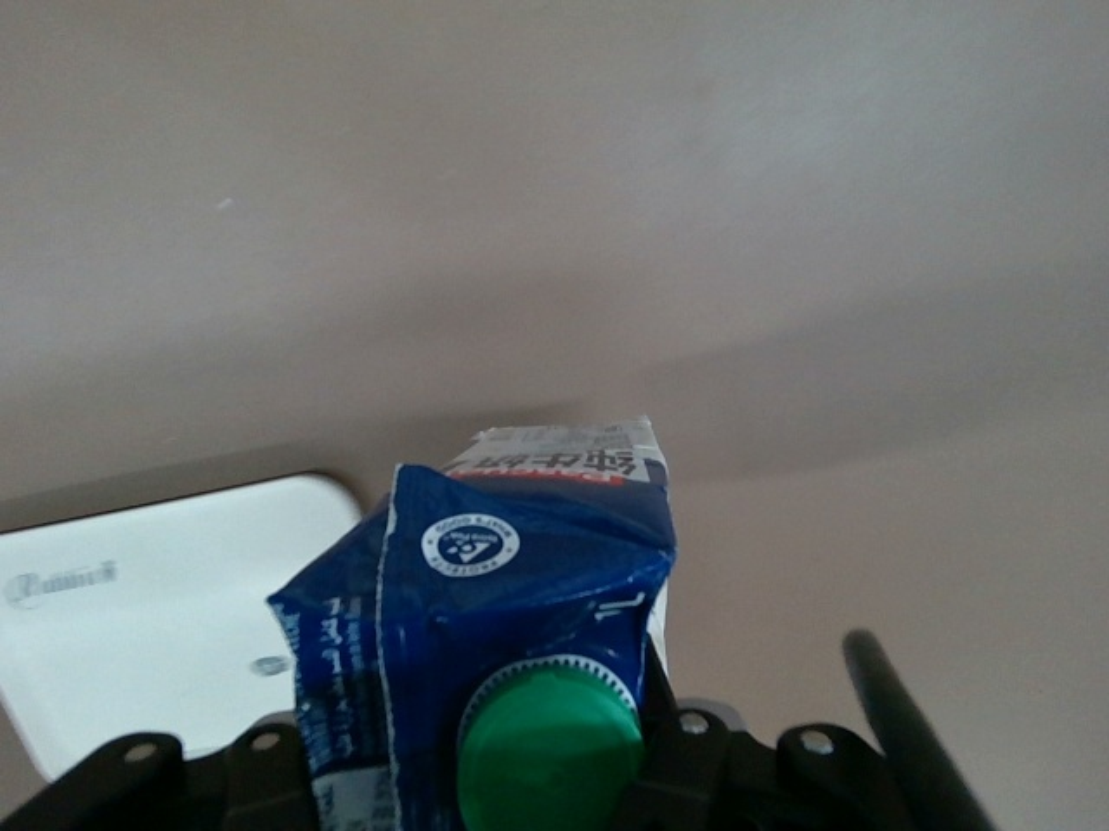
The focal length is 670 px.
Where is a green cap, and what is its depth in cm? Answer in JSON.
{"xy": [551, 747], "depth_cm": 11.0}
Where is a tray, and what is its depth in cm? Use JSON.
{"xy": [158, 625], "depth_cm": 47.4}
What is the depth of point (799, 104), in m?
0.361
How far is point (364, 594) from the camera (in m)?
0.118
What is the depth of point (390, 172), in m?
0.383
